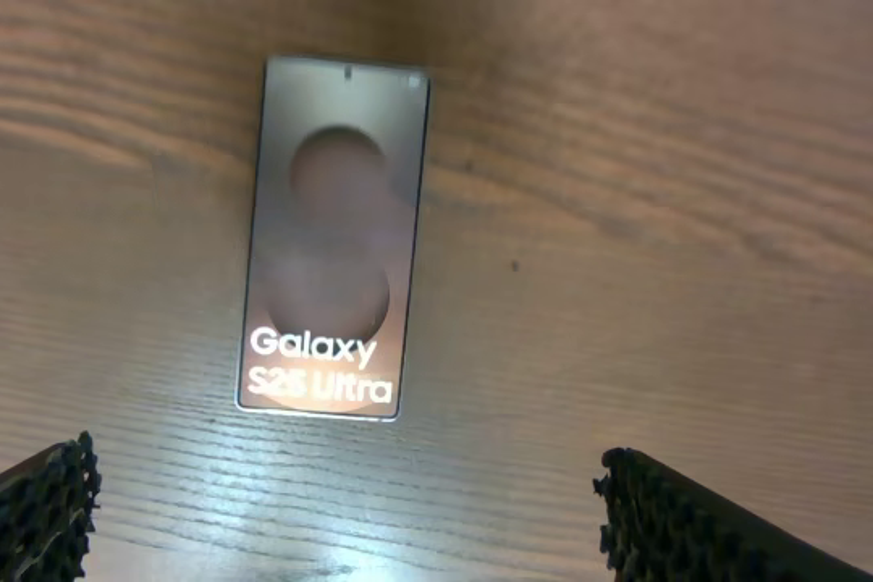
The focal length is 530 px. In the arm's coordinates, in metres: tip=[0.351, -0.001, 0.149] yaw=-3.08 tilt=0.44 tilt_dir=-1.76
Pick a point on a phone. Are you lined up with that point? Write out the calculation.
Phone: at (338, 172)
Where the gripper would land: (324, 353)
Error right in the picture ≈ 0.006 m
Error up in the picture ≈ 0.084 m
Picture right, in the arm's axes = (cos(yaw), sin(yaw)) = (cos(-3.08), sin(-3.08)) = (-0.998, -0.062)
Picture up, in the arm's axes = (-sin(yaw), cos(yaw)) = (0.062, -0.998)
Move = error right × picture right + error up × picture up = 0.006 × (-0.998, -0.062) + 0.084 × (0.062, -0.998) = (-0.001, -0.084) m
Goal = tip + move = (0.351, -0.001) + (-0.001, -0.084) = (0.350, -0.085) m
Length of the move = √((-0.001)² + (-0.084)²) = 0.084 m
Lined up (within 0.02 m)? 0.084 ≥ 0.02, so no
